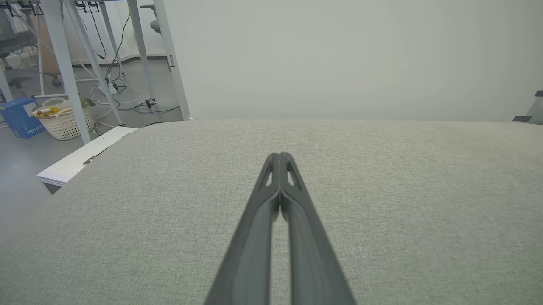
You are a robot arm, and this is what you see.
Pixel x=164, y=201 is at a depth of 27.0 cm.
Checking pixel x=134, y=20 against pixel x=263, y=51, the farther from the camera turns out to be pixel x=134, y=20.
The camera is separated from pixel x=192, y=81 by 68.9 cm.
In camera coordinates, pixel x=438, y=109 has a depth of 66.8 cm.
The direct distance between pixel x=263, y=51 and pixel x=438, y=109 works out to 60.2 cm.
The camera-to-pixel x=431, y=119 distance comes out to 69.2 cm.
